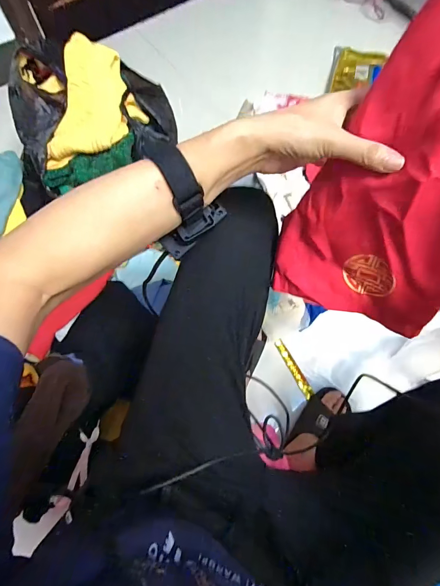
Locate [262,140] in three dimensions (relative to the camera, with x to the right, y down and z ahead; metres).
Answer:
(0.034, -0.124, 0.264)

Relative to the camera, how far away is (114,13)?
43.37 inches

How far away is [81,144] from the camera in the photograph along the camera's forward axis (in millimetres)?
596

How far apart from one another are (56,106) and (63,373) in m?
0.49

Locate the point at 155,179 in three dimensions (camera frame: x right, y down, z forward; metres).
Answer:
(-0.049, -0.087, 0.248)

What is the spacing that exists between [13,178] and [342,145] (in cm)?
63.8

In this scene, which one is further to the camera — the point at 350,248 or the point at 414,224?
the point at 350,248

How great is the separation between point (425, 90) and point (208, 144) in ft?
0.53

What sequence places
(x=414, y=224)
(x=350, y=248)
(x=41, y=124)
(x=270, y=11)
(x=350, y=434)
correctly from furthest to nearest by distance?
(x=270, y=11) > (x=41, y=124) > (x=350, y=434) > (x=350, y=248) > (x=414, y=224)

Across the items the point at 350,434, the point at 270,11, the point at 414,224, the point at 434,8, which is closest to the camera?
the point at 434,8

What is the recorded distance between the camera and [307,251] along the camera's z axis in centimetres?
37.5

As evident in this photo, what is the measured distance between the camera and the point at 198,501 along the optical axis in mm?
352

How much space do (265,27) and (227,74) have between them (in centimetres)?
26.0

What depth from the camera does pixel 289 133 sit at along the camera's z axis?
0.26m

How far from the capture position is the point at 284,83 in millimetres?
1348

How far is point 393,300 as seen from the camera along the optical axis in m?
0.36

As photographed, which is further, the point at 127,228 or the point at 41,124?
the point at 41,124

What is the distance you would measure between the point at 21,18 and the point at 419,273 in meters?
1.16

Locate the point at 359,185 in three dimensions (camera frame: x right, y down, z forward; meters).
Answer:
(0.125, -0.096, 0.292)

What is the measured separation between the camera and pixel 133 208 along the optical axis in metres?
0.24

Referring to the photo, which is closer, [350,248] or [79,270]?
[79,270]

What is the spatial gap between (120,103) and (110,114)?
0.03 metres

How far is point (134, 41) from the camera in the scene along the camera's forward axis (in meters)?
1.05
